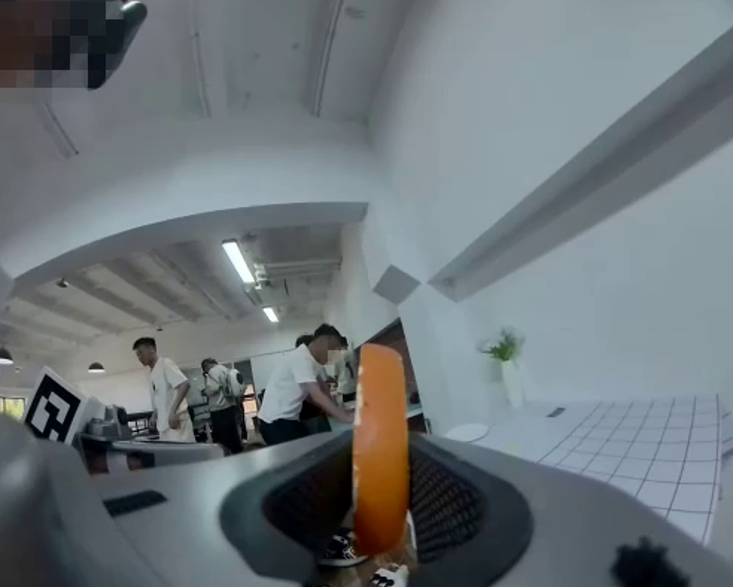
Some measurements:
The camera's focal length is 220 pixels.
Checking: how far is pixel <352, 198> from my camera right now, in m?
1.483 metres
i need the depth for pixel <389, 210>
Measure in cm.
140.5 centimetres
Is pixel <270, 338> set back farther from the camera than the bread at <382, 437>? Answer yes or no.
yes
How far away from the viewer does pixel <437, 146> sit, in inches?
39.8 inches
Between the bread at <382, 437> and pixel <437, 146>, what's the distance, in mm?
1277 millimetres
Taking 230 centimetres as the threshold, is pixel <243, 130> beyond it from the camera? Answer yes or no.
no
